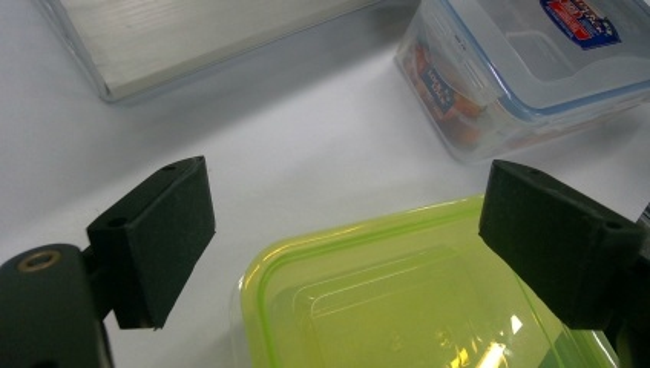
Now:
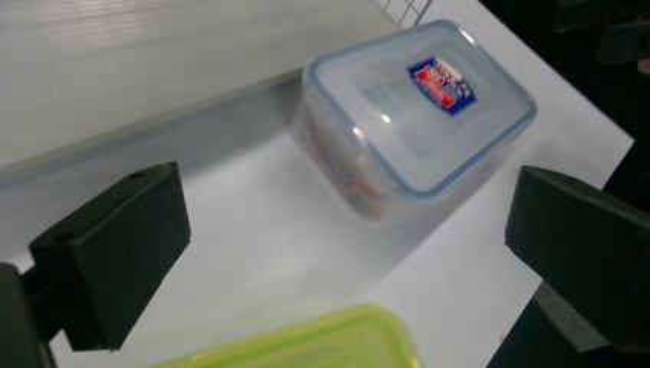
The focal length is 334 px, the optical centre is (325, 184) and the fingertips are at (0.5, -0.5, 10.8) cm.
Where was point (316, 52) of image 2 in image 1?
out of view
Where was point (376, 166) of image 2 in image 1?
[482, 72]
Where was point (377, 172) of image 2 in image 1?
[483, 79]
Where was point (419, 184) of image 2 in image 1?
[530, 101]
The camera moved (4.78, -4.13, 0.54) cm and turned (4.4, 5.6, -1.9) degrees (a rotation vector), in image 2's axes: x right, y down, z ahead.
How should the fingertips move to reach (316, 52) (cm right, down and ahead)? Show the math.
Match in image 1: out of view, so can't triangulate
Depth ≈ 31.1 cm
Right of the camera = (x − centre x) × depth ÷ focal length = (316 − 325) × 31.1 ÷ 334 = -0.8 cm
Down from the camera = (y − centre y) × depth ÷ focal length = (52 − 184) × 31.1 ÷ 334 = -12.3 cm
Offset = (right, down, depth) − fingertips = (-0.8, -12.3, 31.1) − (0.5, -0.5, 10.8) = (-1.3, -11.8, 20.3) cm
Between the fingers? no
